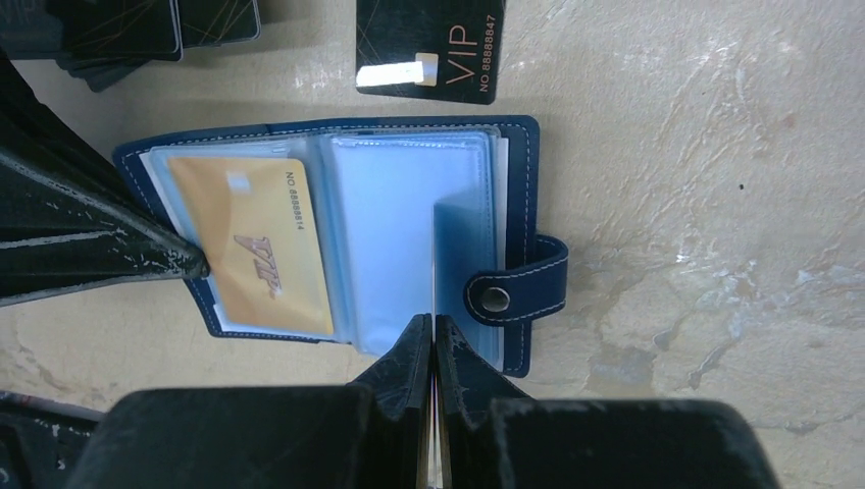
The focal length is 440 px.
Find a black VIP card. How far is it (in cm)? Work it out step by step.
Position in the image: (427, 40)
Edge pixels: (357, 51), (500, 51)
Size in the image = 500 - 357 = 143 px
True size: about 5.3 cm
Depth = focal length * true size / size in the image = 440 * 5.3 / 143 = 16.3 cm
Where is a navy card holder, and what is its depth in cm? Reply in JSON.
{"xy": [424, 180], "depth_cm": 15.7}
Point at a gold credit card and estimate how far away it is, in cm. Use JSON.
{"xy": [247, 201], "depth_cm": 17.1}
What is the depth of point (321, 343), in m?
0.217
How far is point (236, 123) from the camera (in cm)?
18.8
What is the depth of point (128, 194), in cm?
16.9
